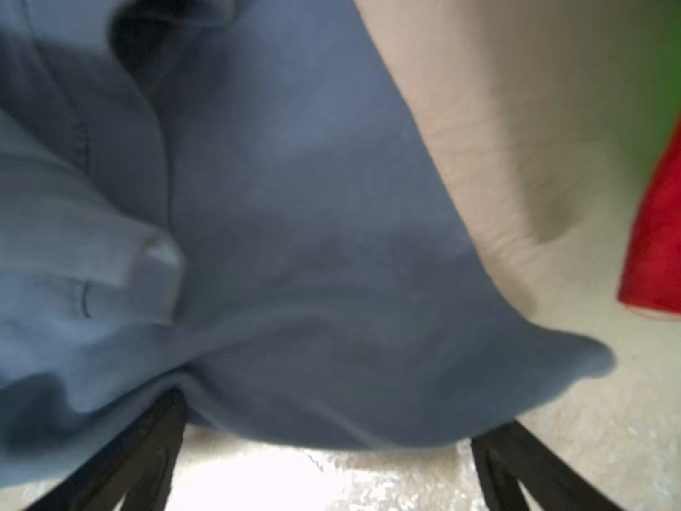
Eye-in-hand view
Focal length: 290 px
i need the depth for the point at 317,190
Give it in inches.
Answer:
~3.8 inches
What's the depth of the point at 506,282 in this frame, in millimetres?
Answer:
~103 millimetres
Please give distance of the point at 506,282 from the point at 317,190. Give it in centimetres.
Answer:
~7.2 centimetres
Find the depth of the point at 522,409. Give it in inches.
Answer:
~3.7 inches
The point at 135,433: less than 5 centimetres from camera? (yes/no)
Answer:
no
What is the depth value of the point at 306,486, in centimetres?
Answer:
~10.0 centimetres
